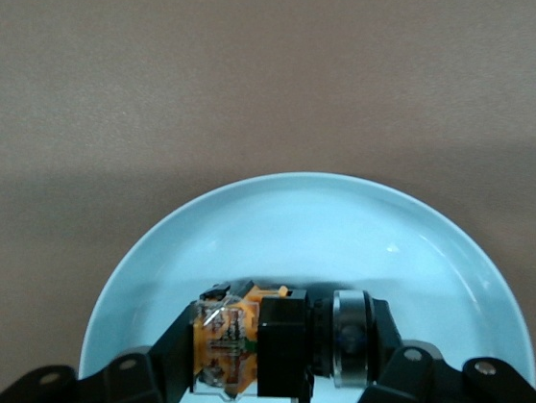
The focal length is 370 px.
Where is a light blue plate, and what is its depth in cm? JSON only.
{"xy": [302, 227], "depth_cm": 16.0}
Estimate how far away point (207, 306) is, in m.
0.13
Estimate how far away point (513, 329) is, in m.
0.15
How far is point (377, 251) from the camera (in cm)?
16.1
